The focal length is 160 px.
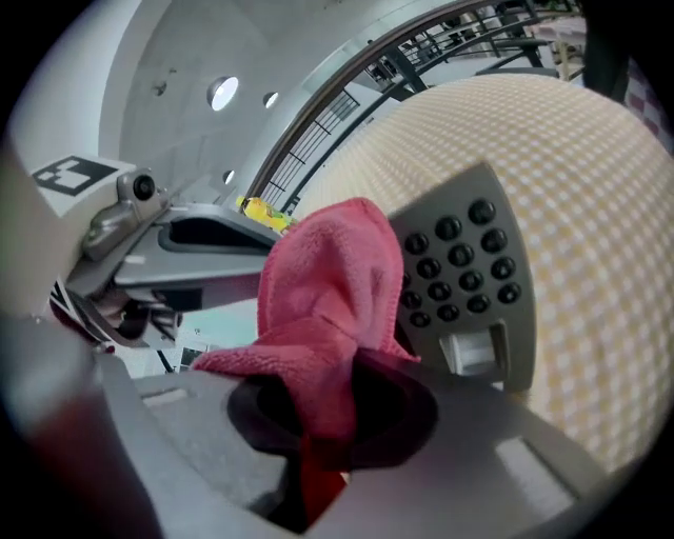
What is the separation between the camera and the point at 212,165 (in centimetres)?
417.0

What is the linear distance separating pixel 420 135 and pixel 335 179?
0.327 metres

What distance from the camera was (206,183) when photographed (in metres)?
4.040

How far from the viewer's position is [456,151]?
0.613 ft

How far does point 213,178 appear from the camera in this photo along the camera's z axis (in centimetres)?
433.7

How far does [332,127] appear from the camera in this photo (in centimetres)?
542.0

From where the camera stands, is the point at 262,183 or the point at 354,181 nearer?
the point at 354,181

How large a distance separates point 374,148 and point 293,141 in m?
0.589

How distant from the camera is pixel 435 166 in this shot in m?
0.213

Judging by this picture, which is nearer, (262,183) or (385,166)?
(385,166)

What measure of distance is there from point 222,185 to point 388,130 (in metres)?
6.766

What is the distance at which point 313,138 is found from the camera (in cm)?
560.0

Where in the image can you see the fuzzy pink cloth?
[316,305]

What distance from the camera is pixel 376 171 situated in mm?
348

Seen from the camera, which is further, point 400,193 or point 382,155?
point 382,155

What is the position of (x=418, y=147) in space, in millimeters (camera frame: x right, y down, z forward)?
(169, -252, 261)

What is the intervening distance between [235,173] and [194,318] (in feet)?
21.176

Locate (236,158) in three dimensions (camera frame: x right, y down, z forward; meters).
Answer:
(-3.947, -4.345, 4.843)
